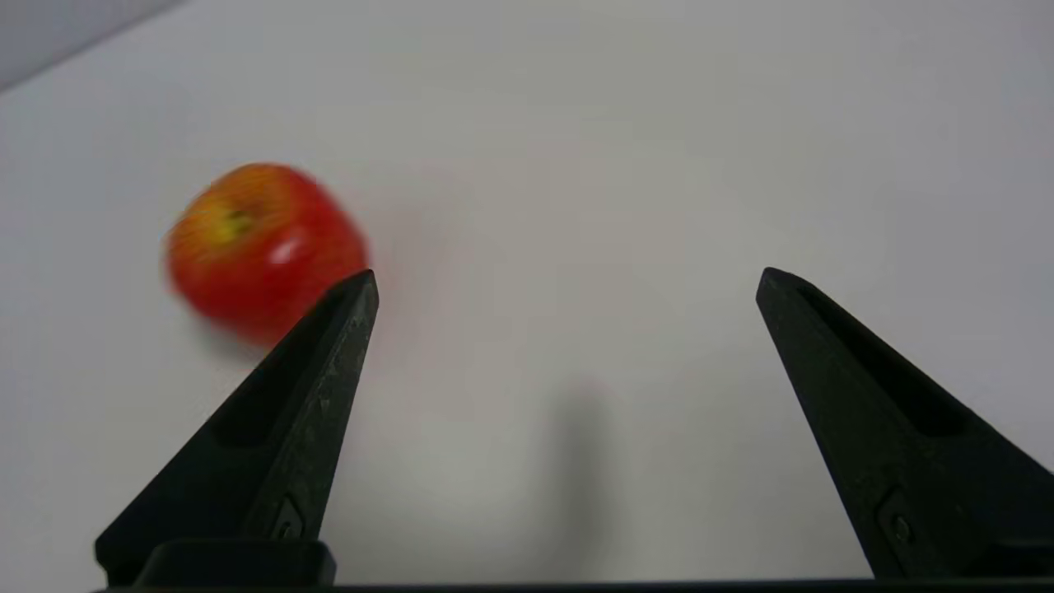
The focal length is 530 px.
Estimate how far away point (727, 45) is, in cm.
29.7
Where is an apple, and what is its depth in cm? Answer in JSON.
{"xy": [259, 239], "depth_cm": 22.3}
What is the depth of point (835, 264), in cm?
24.5
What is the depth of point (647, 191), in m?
0.28
